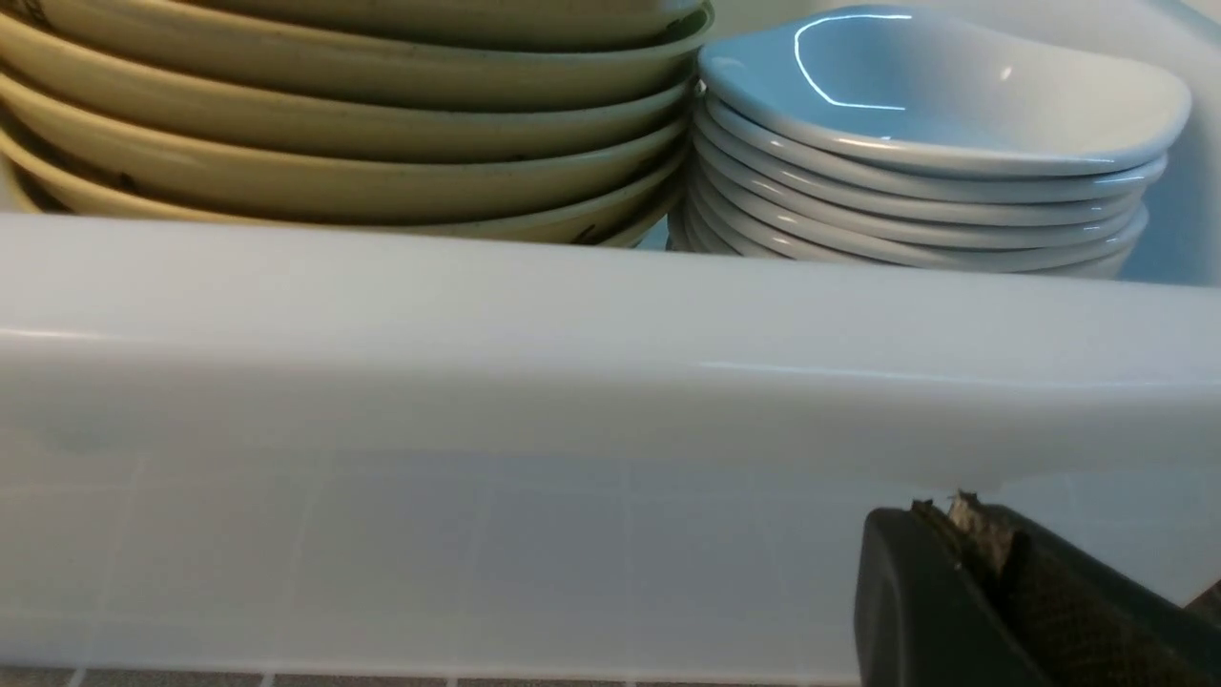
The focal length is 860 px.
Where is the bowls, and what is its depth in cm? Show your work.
Pixel: (333, 152)
Edges: (18, 73), (642, 132)
Apparent size = sqrt((642 - 18)^2 + (132 - 73)^2) = 627 px
True size: about 14.9 cm
Distance from the camera = focal length * true size / apparent size = 860 * 14.9 / 627 = 20.4 cm
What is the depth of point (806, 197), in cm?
22.2
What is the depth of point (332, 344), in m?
0.12
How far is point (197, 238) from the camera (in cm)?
13.0
